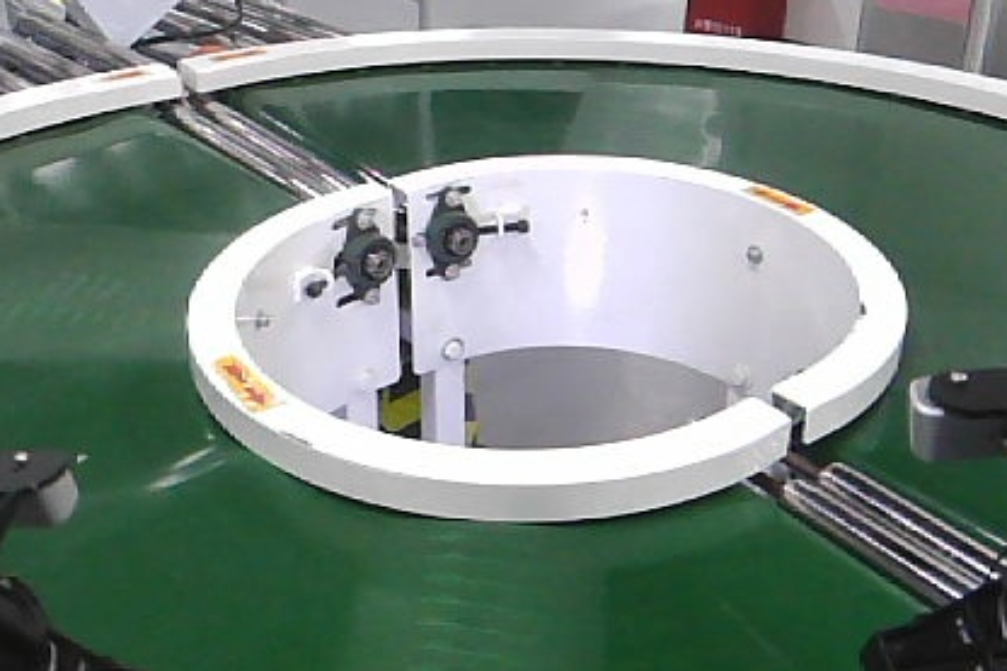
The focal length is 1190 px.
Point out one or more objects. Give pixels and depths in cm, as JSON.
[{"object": "white inner conveyor ring", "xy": [509, 337], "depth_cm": 140.5}]
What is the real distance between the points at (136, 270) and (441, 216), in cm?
32.4
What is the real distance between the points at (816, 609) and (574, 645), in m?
0.16
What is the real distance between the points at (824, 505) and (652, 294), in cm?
53.1
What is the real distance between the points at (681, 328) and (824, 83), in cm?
54.4
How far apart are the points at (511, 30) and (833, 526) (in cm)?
113.6
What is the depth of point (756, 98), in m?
1.74
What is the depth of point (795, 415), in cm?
89.3
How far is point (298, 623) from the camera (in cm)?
74.2
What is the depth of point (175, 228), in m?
1.28
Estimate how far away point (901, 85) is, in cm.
167.1
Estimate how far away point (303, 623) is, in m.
0.74
